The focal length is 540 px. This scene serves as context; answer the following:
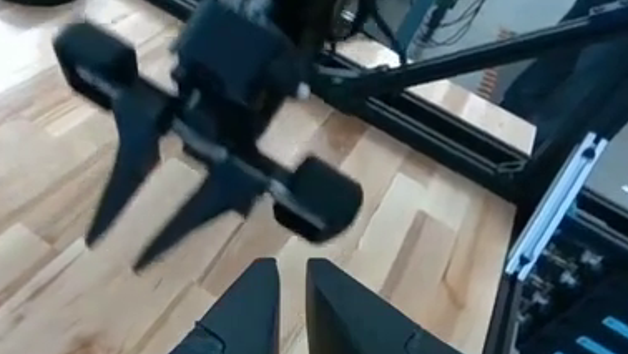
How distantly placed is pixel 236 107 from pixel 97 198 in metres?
0.213

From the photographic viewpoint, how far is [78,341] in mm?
340

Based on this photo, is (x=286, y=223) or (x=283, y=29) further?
(x=286, y=223)

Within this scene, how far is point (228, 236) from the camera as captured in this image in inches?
17.60

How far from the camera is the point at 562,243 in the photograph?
2.083ft

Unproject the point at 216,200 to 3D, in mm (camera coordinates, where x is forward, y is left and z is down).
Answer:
(286, 53, 13)

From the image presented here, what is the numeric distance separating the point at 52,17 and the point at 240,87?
0.434 meters

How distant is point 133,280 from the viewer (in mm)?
387

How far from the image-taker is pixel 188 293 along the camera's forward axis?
15.59 inches

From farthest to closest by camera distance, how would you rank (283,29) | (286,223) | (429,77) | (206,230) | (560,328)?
(560,328), (429,77), (206,230), (286,223), (283,29)

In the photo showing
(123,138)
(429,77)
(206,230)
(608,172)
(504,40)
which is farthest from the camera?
(608,172)

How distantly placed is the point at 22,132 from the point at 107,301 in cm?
18.7

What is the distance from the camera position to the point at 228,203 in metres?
0.290

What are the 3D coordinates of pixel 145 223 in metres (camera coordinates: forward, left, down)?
(0.426, 0.138, 0.038)

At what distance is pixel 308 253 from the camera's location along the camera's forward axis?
46.6cm

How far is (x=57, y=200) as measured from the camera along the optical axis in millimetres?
411

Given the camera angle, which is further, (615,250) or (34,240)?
(615,250)

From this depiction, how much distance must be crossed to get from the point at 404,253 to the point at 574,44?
0.779ft

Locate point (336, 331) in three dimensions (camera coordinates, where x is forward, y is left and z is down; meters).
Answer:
(0.082, -0.003, 0.024)

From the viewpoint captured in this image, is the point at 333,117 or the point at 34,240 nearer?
the point at 34,240

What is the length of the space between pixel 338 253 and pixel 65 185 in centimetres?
24.0

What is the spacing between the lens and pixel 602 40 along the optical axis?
1.639 ft

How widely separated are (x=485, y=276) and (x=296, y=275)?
19.3cm
